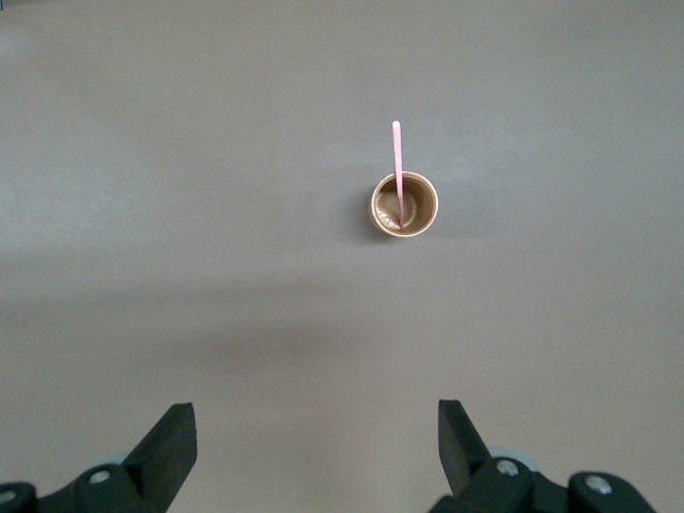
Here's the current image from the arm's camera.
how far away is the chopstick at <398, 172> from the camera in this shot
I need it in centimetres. About 50.8 cm from the camera.
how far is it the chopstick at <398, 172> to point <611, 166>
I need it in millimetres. 354 mm or so.
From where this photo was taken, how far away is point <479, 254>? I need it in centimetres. 63.5 cm, roughly.
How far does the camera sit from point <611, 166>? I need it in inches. About 24.2 in.
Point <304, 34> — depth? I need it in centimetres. 61.0 cm or so.
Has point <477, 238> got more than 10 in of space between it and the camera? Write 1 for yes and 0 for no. 1
